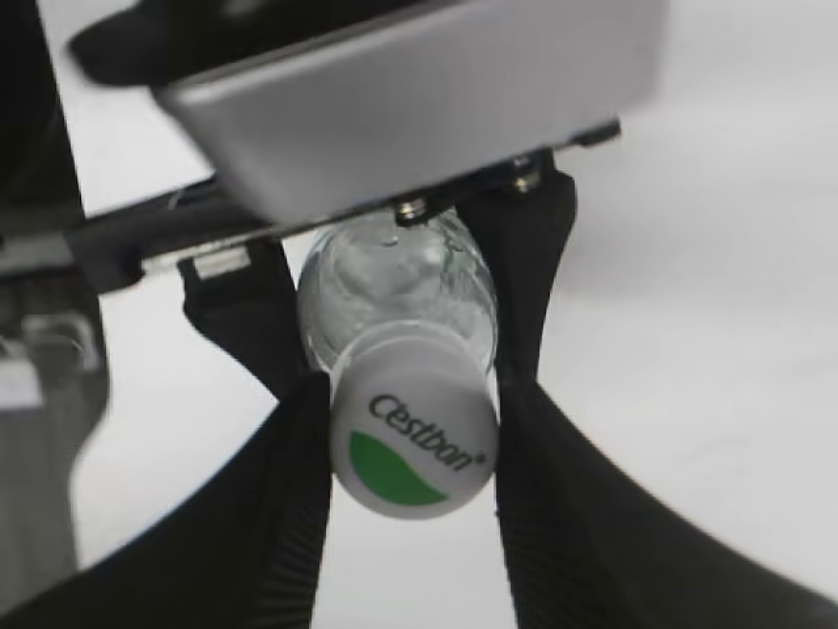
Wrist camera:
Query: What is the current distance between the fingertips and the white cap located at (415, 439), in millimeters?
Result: 7
